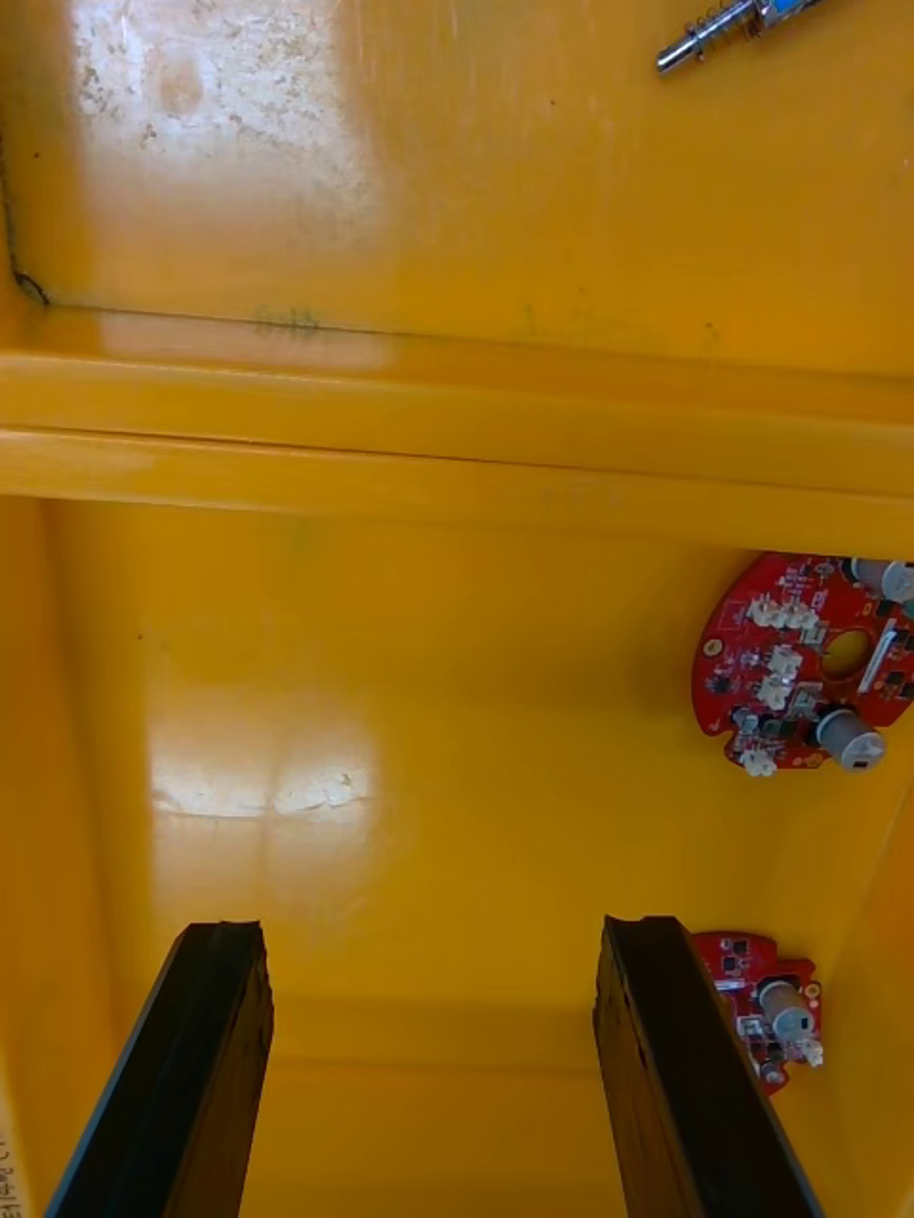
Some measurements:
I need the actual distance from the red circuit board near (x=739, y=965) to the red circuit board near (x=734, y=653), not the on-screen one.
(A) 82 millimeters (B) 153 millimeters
(B) 153 millimeters
